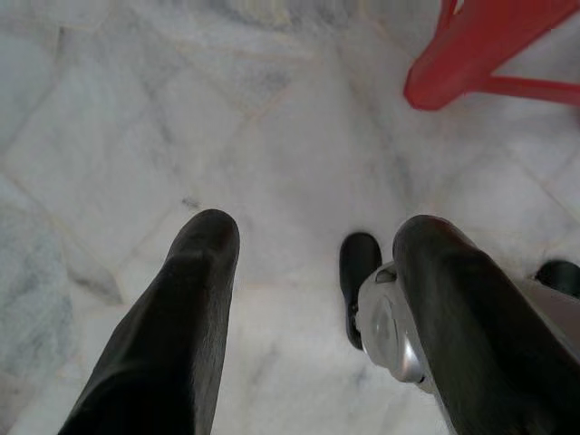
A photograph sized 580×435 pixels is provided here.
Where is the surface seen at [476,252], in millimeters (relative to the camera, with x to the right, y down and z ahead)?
(39, 7, 78)

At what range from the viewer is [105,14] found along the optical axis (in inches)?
25.79

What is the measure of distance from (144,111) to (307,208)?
34.0 cm

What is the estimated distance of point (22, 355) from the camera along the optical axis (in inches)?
28.06

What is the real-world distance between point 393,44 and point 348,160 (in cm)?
20.6

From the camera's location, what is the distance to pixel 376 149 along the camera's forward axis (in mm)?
626

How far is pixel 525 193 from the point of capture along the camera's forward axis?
1.999 feet

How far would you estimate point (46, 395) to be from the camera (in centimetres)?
71.4

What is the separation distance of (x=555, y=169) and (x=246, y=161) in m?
0.514

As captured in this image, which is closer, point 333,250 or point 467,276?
point 467,276

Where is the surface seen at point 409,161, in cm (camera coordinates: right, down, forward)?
(19.6, -9.6, 62.2)

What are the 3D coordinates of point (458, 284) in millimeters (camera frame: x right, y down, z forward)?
(32, 12, 71)

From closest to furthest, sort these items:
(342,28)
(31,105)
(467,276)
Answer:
(467,276), (342,28), (31,105)

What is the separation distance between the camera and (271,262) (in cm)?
65.7

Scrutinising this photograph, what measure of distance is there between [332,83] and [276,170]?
0.175 meters

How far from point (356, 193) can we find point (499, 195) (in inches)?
9.31

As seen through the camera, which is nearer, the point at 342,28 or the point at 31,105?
the point at 342,28

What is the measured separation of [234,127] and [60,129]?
32.7 cm

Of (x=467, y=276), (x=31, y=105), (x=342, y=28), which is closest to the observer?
(x=467, y=276)

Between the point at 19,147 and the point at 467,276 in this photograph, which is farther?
the point at 19,147

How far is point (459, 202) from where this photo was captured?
0.620m

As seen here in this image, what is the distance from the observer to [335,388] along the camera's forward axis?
659mm

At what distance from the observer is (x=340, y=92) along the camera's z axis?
62.6 cm
